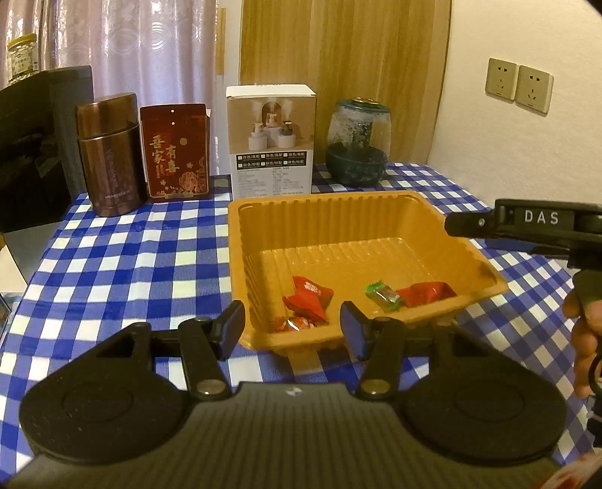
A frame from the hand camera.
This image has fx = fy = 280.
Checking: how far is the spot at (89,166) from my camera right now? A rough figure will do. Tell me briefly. Depth: 35cm.
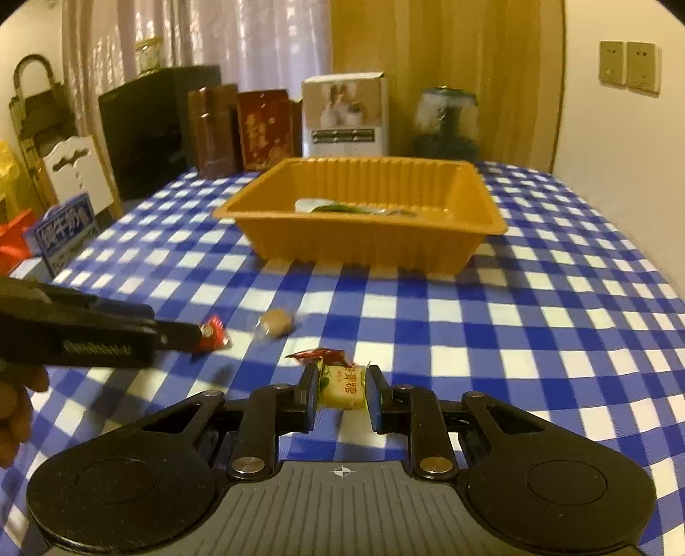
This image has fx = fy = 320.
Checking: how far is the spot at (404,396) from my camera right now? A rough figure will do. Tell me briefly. Depth: 9cm.
